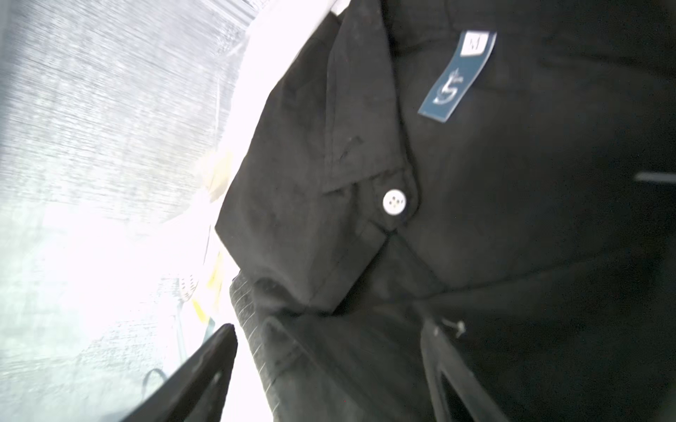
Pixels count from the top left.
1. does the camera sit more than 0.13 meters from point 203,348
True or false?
false
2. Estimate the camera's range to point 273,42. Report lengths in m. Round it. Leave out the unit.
0.45
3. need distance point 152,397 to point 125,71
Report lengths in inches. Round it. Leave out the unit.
27
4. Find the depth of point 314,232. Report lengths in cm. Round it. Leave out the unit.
15
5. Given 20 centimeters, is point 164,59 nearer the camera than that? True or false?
false
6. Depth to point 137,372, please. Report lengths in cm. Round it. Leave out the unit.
64
